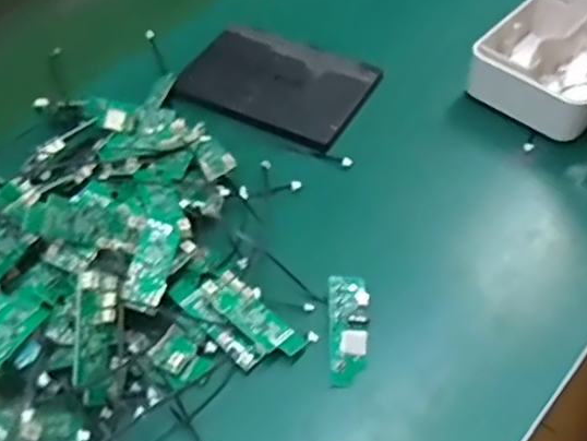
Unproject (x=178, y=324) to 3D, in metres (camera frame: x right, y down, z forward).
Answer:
(-0.069, 0.062, 0.398)

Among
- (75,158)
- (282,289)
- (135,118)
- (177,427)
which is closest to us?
(177,427)

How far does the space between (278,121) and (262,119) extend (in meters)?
0.014

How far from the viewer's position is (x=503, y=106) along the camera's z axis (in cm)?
50.8

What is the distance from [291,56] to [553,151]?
0.224 meters

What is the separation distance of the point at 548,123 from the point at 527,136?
0.022 metres

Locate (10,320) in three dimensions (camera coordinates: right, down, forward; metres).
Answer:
(-0.149, 0.053, 0.351)

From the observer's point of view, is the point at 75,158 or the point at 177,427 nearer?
the point at 177,427

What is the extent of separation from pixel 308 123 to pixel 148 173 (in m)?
0.126

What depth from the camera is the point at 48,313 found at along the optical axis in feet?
1.196

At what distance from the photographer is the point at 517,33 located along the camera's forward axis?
528 millimetres

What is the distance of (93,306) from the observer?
37.0 cm

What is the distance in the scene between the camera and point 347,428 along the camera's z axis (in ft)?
1.213

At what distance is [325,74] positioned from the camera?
1.776 ft

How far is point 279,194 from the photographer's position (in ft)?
1.558

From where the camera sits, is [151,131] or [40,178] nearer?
[40,178]

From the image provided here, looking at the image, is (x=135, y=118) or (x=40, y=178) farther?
(x=135, y=118)

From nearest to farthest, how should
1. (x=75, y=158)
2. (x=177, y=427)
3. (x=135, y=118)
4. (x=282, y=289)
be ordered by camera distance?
(x=177, y=427) < (x=282, y=289) < (x=75, y=158) < (x=135, y=118)

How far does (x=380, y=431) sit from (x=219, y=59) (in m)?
0.339

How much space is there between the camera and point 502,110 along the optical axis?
0.511 metres

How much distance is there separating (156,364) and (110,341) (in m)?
0.031

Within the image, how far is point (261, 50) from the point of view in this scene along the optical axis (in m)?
0.570

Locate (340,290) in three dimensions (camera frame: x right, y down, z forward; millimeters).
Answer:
(30, 44, 414)
